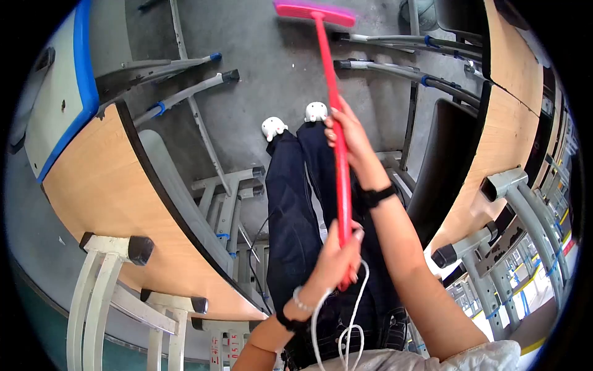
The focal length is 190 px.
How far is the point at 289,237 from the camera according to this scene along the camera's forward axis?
0.521 meters

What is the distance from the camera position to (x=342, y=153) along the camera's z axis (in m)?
0.316

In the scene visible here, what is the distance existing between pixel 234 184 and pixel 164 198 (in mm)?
735

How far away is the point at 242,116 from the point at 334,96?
600 millimetres

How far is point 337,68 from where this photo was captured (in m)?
0.685

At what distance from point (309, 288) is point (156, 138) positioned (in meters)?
0.380

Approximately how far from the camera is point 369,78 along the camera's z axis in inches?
28.82

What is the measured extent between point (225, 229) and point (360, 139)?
0.618 meters

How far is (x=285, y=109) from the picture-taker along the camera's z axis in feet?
2.722

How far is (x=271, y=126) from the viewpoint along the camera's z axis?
32.13 inches

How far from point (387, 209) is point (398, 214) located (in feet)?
0.070

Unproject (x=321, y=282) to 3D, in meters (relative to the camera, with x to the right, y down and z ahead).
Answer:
(0.043, 0.128, 0.263)

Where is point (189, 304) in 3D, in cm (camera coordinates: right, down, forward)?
(-28.0, 28.9, 39.9)

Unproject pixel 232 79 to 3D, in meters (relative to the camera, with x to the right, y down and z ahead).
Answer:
(-0.259, -0.507, 0.676)

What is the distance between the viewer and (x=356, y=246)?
27.6 cm

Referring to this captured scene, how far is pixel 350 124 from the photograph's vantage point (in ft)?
0.996

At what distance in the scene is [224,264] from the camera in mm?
488
